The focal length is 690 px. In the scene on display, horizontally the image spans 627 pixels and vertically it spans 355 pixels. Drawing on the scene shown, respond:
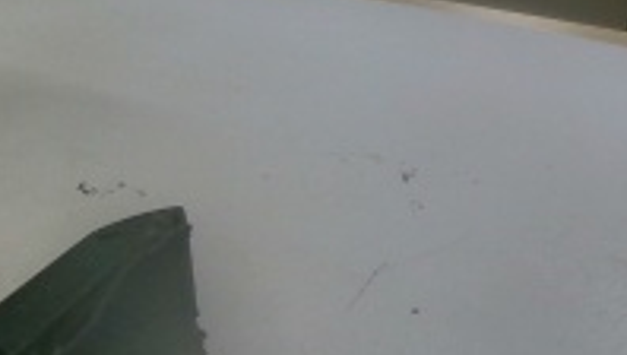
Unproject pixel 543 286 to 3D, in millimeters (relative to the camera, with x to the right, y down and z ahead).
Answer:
(77, 37, 220)

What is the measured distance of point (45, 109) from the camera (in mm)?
381

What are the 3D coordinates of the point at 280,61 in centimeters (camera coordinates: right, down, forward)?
(-1.8, -6.9, 42.6)

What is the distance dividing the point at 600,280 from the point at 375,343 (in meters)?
0.081

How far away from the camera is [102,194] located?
11.70 inches

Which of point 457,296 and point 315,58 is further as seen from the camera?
point 315,58

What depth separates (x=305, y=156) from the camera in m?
0.315

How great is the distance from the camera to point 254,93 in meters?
0.384

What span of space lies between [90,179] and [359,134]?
0.118 meters

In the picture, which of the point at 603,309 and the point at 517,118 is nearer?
the point at 603,309

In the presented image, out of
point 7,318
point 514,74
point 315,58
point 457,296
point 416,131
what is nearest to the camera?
point 7,318

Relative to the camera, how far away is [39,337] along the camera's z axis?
0.232 ft

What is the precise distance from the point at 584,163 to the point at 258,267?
0.497 feet

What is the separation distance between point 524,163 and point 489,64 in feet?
0.417

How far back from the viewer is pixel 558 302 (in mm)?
213

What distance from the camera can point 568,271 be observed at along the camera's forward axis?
0.227 metres

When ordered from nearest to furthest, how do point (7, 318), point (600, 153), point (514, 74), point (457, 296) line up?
point (7, 318), point (457, 296), point (600, 153), point (514, 74)

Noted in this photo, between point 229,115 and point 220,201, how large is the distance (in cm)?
8.4

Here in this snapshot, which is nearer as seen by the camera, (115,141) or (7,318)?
(7,318)

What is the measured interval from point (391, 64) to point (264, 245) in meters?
0.194

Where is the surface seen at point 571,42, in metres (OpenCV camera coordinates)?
(0.171, -0.090, 0.435)

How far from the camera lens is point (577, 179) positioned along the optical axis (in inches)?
11.07

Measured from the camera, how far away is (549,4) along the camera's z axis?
1.515 meters
